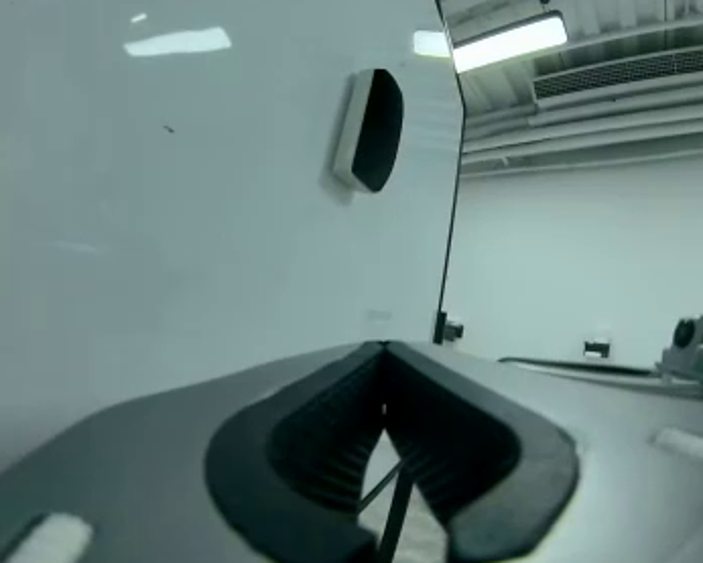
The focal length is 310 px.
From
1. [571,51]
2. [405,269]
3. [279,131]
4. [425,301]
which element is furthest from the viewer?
[571,51]

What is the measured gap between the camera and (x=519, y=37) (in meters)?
1.052

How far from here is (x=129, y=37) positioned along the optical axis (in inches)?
3.58

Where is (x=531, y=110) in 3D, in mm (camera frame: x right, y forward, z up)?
(1341, 1790, 1218)

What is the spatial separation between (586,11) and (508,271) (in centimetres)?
189.5

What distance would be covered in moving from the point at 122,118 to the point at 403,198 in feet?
1.124

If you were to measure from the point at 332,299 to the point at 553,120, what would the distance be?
7.448 ft

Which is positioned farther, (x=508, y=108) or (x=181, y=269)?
(x=508, y=108)

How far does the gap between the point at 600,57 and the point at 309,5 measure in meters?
2.251

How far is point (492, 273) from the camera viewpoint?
2338mm

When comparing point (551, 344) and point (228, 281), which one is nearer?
point (228, 281)

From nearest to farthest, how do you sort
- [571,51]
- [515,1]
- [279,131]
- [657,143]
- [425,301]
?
[279,131] → [425,301] → [515,1] → [571,51] → [657,143]

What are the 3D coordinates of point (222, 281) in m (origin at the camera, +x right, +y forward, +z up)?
(-0.074, 0.175, -0.002)

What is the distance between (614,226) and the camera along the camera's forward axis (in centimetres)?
173.9

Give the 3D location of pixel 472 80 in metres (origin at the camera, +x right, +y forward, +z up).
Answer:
(0.884, 1.805, 1.452)

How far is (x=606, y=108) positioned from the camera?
4.423 feet

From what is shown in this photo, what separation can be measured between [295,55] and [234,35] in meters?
0.055

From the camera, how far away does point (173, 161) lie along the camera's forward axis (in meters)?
0.132

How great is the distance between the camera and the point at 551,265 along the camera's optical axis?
2.031m

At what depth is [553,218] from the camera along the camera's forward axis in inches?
80.93

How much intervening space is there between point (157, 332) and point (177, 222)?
55mm

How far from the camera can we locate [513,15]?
45.58 inches

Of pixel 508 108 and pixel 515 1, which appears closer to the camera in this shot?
pixel 515 1
